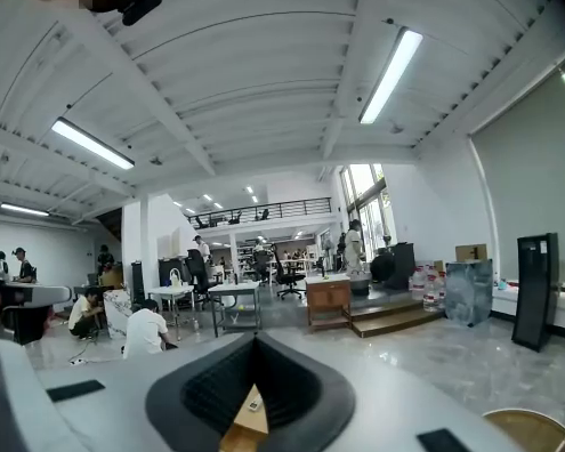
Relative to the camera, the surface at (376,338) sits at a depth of 186 cm.
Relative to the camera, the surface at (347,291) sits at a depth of 229 cm.
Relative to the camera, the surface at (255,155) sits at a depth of 293 cm.
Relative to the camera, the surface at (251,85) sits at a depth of 157 cm.
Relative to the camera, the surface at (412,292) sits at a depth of 258 cm.
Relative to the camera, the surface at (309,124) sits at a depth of 235 cm.
